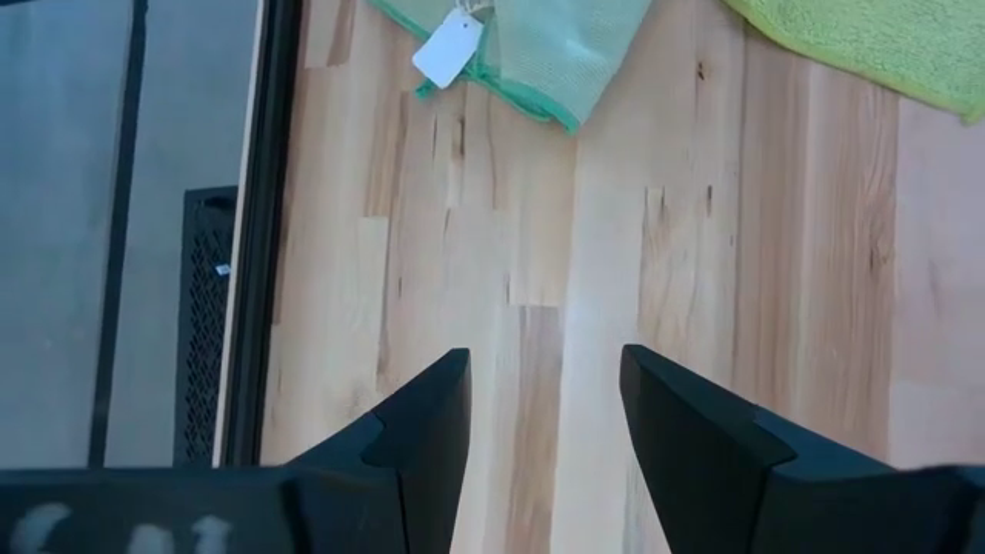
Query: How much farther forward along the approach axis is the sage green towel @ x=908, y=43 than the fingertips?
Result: 202 millimeters.
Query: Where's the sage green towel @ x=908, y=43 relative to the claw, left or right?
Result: Right.
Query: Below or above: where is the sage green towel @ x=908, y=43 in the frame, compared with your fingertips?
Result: Above.
